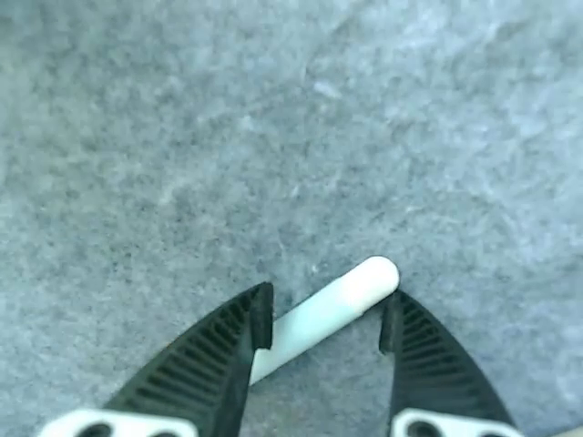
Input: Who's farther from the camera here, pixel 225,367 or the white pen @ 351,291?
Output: the white pen @ 351,291
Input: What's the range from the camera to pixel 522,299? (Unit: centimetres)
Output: 11.4 cm
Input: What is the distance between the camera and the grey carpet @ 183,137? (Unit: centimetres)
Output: 11.7 cm
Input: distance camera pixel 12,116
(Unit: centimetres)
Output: 12.5 cm
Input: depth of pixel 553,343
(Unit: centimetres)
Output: 11.7 cm
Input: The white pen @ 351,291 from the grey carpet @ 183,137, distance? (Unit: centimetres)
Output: 6.5 cm
